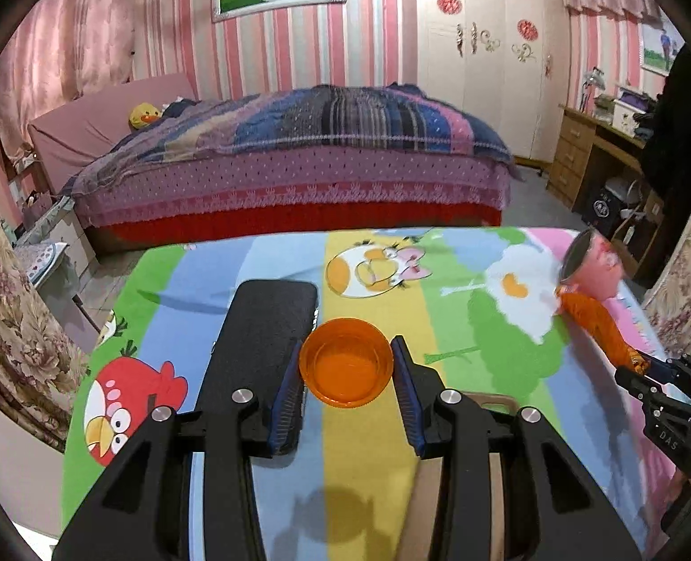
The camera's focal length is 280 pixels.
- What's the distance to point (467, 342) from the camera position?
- 22.2 centimeters
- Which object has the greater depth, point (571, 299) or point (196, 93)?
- point (196, 93)
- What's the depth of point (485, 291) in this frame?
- 26.1 centimeters
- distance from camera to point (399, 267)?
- 28.1 centimeters
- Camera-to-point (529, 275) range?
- 27.5 centimeters
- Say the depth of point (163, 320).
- 24.4 centimeters
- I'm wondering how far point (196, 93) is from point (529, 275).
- 328.2 centimeters
